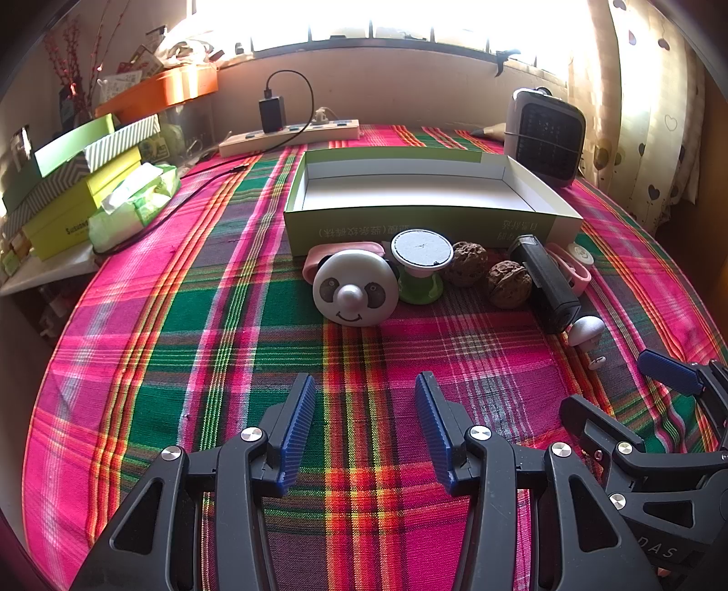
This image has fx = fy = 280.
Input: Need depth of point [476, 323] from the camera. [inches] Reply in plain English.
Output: Looking through the camera, point [476, 323] is about 5.9 in away.
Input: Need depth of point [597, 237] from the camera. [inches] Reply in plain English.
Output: Looking through the camera, point [597, 237] is about 8.9 in away.
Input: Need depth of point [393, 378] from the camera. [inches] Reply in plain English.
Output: Looking through the camera, point [393, 378] is about 5.1 in away.
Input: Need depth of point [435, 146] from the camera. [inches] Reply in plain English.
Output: Looking through the camera, point [435, 146] is about 15.6 in away.
